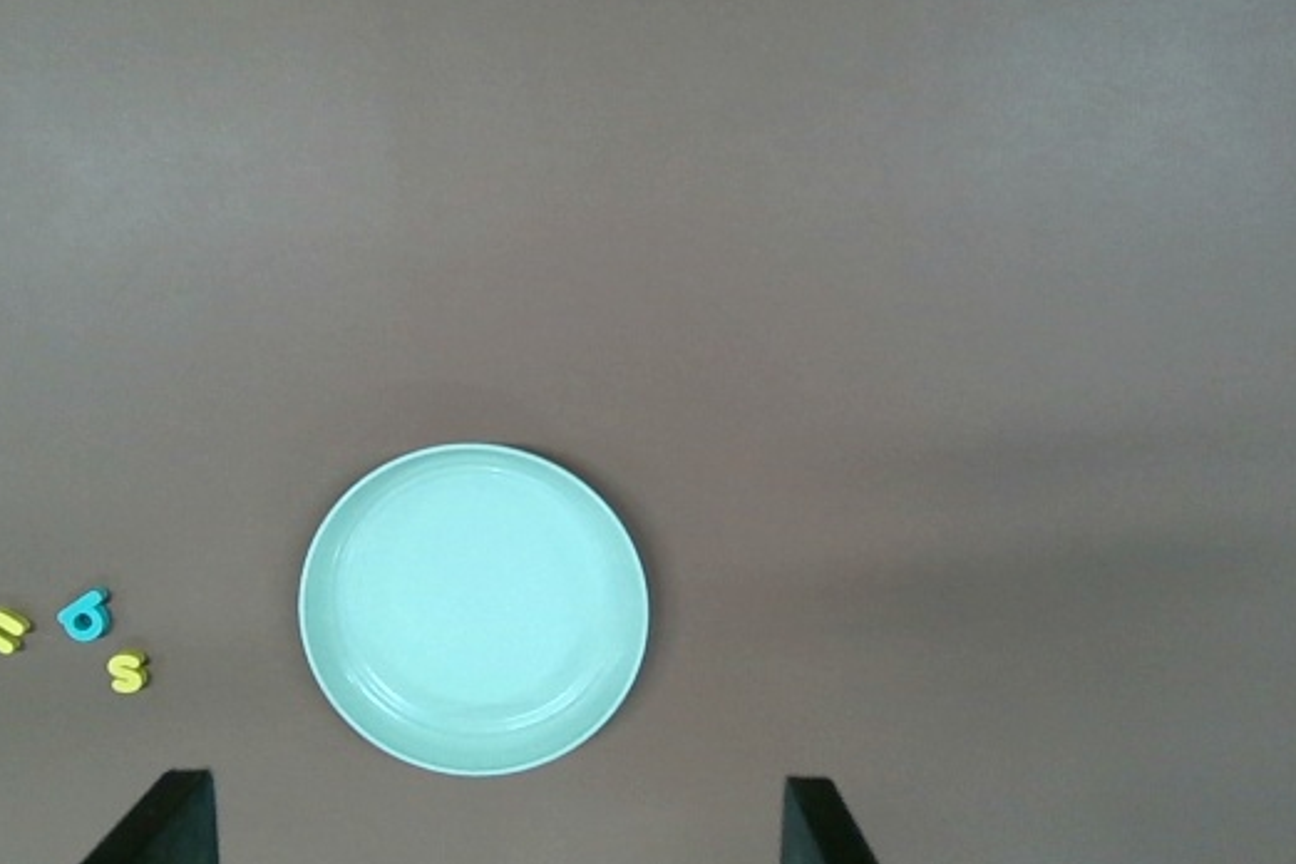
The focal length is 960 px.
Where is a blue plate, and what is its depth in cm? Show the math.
Position in the image: (475, 592)
Opposite edges: (299, 609), (646, 609)
Span in the image = 646 − 299 = 347 px
Physical span ≈ 19.9 cm
Distance from the camera = focal length × physical span / span in the image = 960 × 19.9 / 347 = 55.1 cm
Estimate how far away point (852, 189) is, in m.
0.520
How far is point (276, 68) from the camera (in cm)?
51.6
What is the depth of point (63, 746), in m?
0.598
